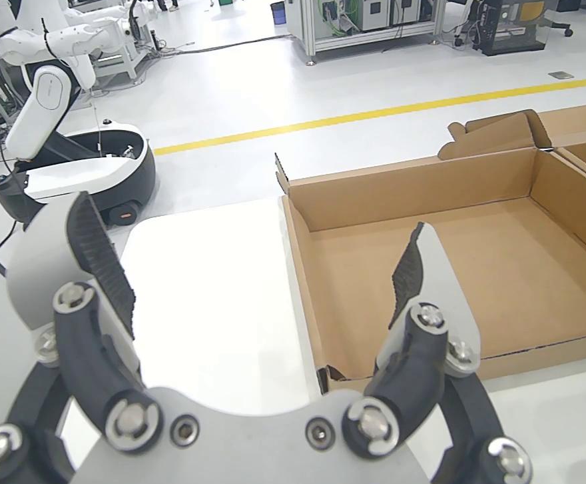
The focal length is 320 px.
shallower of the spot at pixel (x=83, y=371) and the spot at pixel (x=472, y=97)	the spot at pixel (x=83, y=371)
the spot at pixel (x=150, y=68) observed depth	3.22 m
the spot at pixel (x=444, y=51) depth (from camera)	2.62 m
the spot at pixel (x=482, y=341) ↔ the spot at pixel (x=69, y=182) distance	1.50 m
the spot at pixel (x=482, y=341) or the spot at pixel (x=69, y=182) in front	the spot at pixel (x=482, y=341)
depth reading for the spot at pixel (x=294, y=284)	0.38 m
